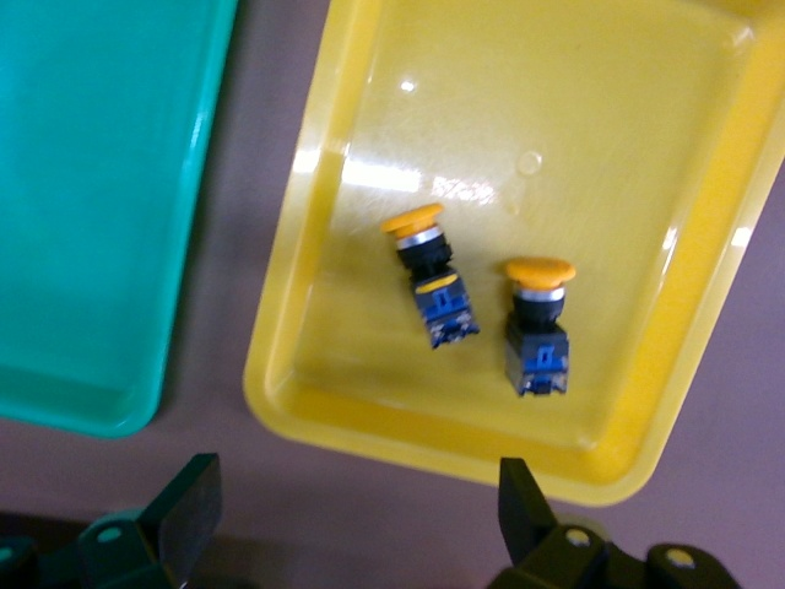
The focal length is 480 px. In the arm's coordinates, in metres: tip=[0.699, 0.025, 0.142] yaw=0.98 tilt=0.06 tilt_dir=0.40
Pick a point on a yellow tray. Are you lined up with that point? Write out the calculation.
Yellow tray: at (604, 135)
Where the gripper would land: (364, 355)
Error right in the picture ≈ 0.148 m
Error up in the picture ≈ 0.137 m
Picture right, in the arm's axes = (cos(yaw), sin(yaw)) = (cos(0.98), sin(0.98)) = (0.557, 0.830)
Picture up, in the arm's axes = (-sin(yaw), cos(yaw)) = (-0.830, 0.557)
Move = error right * picture right + error up * picture up = 0.148 * (0.557, 0.830) + 0.137 * (-0.830, 0.557) = (-0.031, 0.199) m
Target = tip + move = (0.699, 0.025) + (-0.031, 0.199) = (0.668, 0.224) m
Length of the move = sqrt((-0.031)^2 + 0.199^2) = 0.201 m
Lined up (within 0.02 m)? 0.201 >= 0.02, so no
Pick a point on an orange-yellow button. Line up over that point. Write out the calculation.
Orange-yellow button: at (532, 273)
Where the gripper would land: (364, 355)
Error right in the picture ≈ 0.097 m
Error up in the picture ≈ 0.056 m
Picture right, in the arm's axes = (cos(yaw), sin(yaw)) = (cos(0.98), sin(0.98)) = (0.557, 0.830)
Picture up, in the arm's axes = (-sin(yaw), cos(yaw)) = (-0.830, 0.557)
Move = error right * picture right + error up * picture up = 0.097 * (0.557, 0.830) + 0.056 * (-0.830, 0.557) = (0.008, 0.112) m
Target = tip + move = (0.699, 0.025) + (0.008, 0.112) = (0.707, 0.137) m
Length of the move = sqrt(0.008^2 + 0.112^2) = 0.112 m
Already lined up (within 0.02 m)? 0.112 >= 0.02, so no
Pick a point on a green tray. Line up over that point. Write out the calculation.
Green tray: at (111, 82)
Where the gripper would land: (364, 355)
Error right in the picture ≈ -0.142 m
Error up in the picture ≈ 0.165 m
Picture right, in the arm's axes = (cos(yaw), sin(yaw)) = (cos(0.98), sin(0.98)) = (0.557, 0.830)
Picture up, in the arm's axes = (-sin(yaw), cos(yaw)) = (-0.830, 0.557)
Move = error right * picture right + error up * picture up = -0.142 * (0.557, 0.830) + 0.165 * (-0.830, 0.557) = (-0.216, -0.026) m
Target = tip + move = (0.699, 0.025) + (-0.216, -0.026) = (0.483, -0.001) m
Length of the move = sqrt((-0.216)^2 + (-0.026)^2) = 0.218 m
Already lined up (within 0.02 m)? 0.218 >= 0.02, so no
